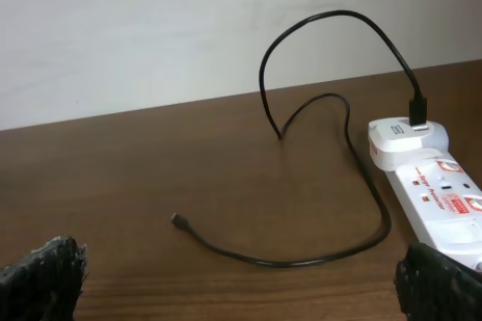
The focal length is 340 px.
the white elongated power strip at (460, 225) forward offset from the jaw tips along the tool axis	143mm
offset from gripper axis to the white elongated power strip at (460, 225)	173mm right / 108mm down
